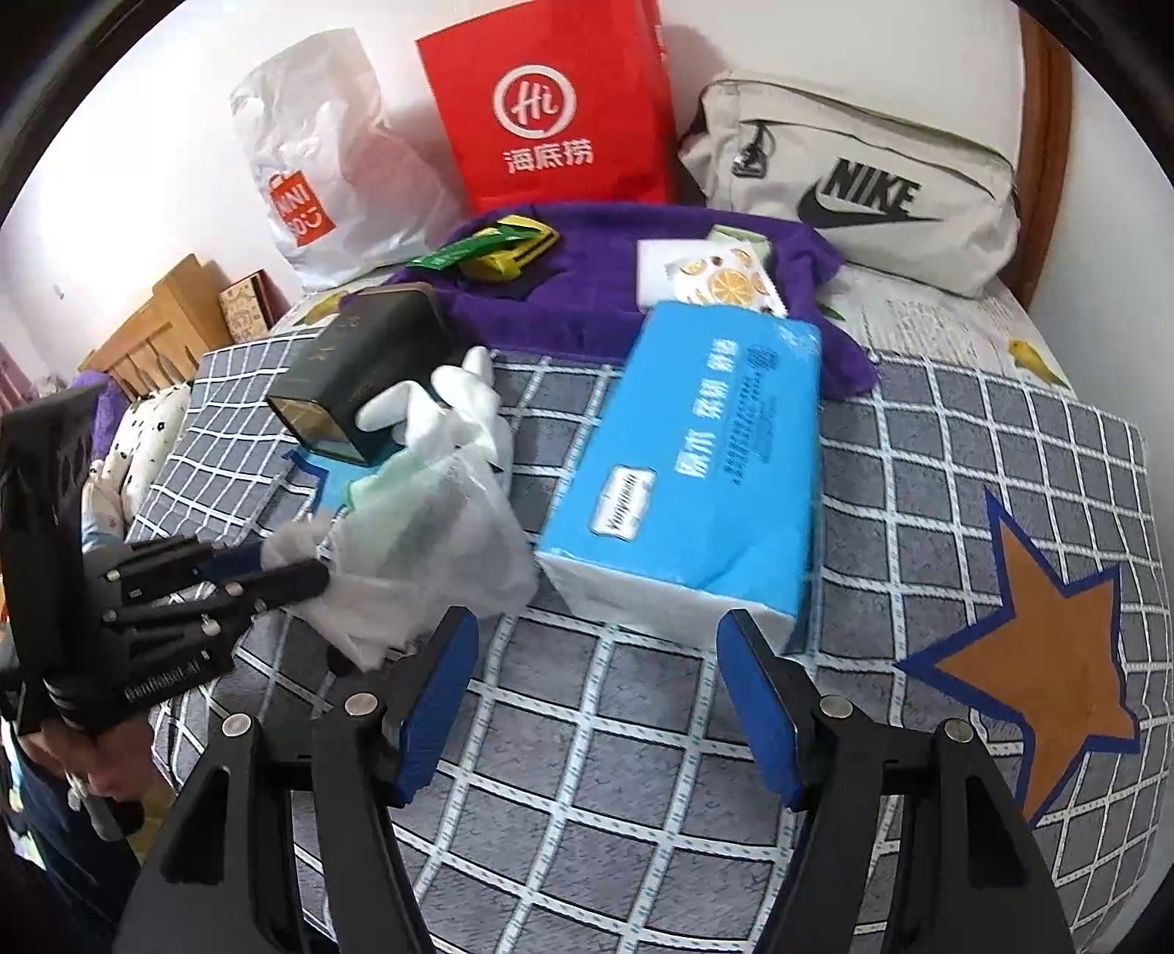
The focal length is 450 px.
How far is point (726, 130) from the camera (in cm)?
31.0
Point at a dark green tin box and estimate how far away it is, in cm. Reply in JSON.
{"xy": [360, 366], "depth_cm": 23.7}
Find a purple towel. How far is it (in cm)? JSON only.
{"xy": [608, 271], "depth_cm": 34.8}
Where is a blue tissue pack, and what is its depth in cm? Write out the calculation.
Pixel: (698, 470)
Endpoints: (574, 462), (818, 487)
Size in the image = √((818 - 574)² + (487 - 462)²) = 245 px
True size ≈ 8.9 cm
Distance = focal length · true size / size in the image = 450 · 8.9 / 245 = 16.3 cm
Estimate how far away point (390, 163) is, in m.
0.353
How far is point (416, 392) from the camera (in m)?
0.250
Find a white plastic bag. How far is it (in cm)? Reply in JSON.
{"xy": [330, 161], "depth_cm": 30.3}
